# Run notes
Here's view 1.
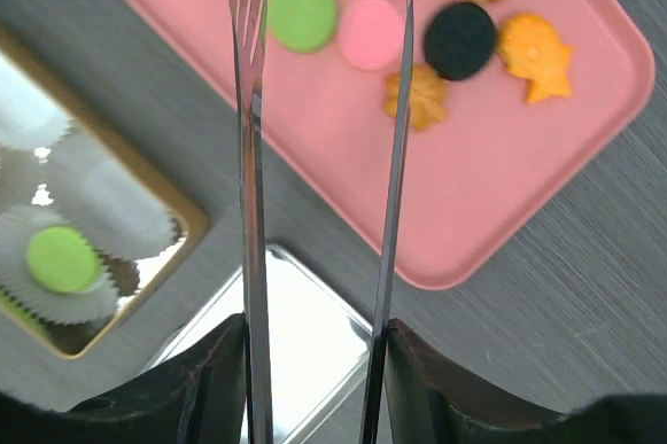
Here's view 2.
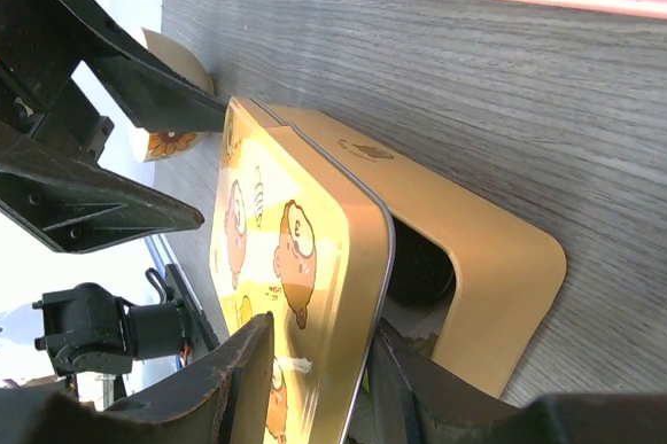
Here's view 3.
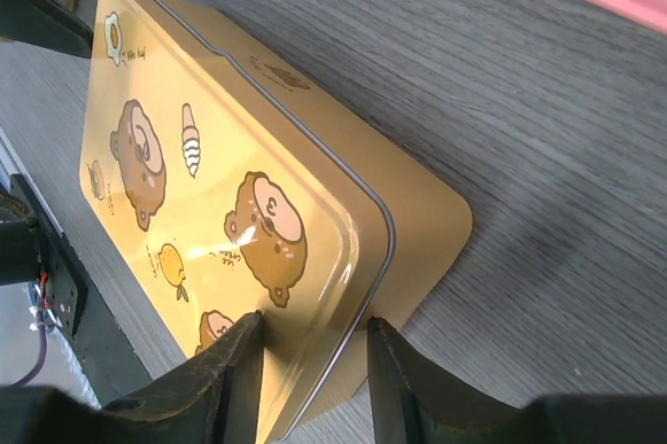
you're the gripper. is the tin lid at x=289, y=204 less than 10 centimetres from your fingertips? Yes.
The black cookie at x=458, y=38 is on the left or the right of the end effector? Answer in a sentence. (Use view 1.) The lateral correction needed for the black cookie at x=458, y=38 is to the right.
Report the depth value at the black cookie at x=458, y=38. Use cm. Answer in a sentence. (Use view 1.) The distance between the camera and the black cookie at x=458, y=38 comes out to 27.9 centimetres.
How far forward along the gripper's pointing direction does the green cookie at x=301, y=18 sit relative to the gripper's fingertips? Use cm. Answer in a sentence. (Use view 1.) The fingertips would come level with the green cookie at x=301, y=18 after a forward move of 21.7 centimetres.
